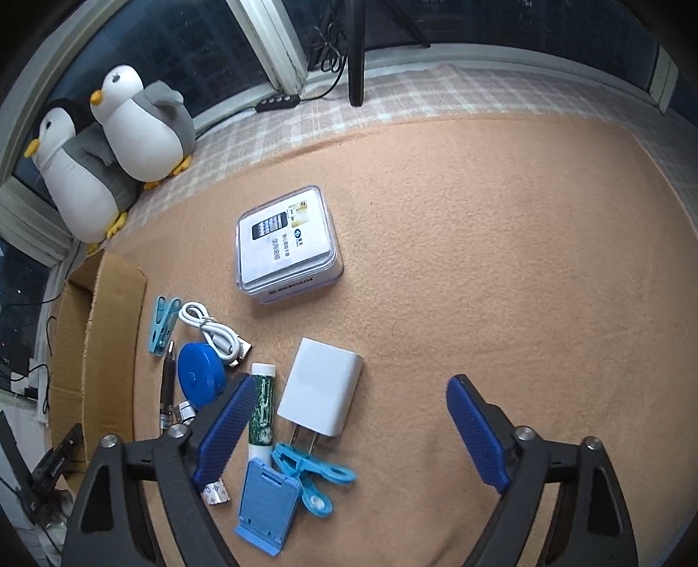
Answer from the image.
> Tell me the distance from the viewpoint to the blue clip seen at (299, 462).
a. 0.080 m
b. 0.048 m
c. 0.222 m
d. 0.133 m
d
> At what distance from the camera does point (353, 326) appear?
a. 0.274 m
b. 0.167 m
b
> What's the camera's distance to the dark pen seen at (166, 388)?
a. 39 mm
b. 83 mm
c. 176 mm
c
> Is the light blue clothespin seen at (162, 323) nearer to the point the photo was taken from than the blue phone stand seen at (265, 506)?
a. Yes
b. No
b
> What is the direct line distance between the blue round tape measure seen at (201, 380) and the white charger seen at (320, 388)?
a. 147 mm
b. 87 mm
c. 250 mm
b
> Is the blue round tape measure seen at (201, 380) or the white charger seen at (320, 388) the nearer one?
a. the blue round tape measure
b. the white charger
b
